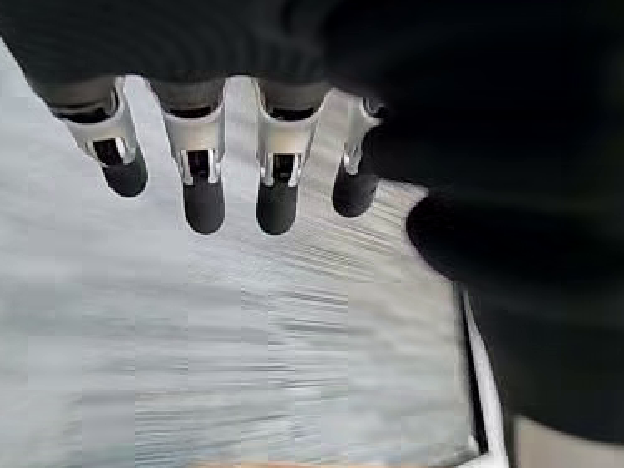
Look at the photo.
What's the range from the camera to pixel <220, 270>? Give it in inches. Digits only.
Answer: 31.9
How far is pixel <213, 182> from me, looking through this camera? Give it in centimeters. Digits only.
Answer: 17.4
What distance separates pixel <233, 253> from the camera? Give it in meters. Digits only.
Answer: 0.844
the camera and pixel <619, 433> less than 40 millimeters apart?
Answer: no
